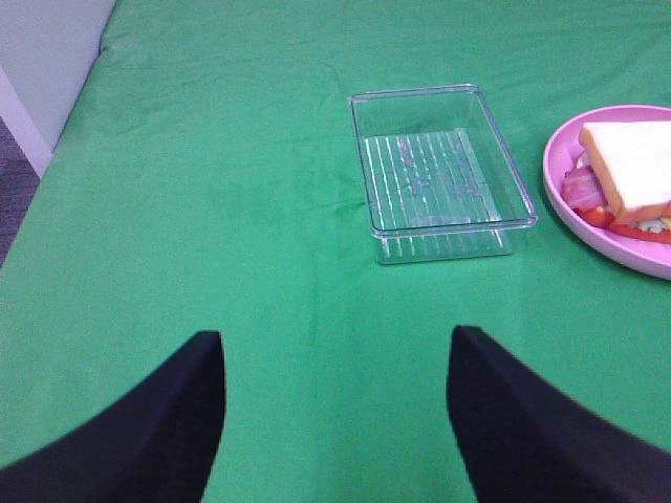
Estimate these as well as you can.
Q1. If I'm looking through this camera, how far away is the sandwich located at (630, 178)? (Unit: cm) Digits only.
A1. 42.8

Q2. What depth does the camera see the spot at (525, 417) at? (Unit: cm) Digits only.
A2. 8.0

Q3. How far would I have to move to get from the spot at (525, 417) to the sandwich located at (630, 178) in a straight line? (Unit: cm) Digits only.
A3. 41.5

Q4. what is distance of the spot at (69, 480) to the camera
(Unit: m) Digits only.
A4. 0.064

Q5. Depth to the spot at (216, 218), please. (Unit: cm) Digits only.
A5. 48.9

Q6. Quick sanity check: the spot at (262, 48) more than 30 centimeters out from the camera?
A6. Yes.

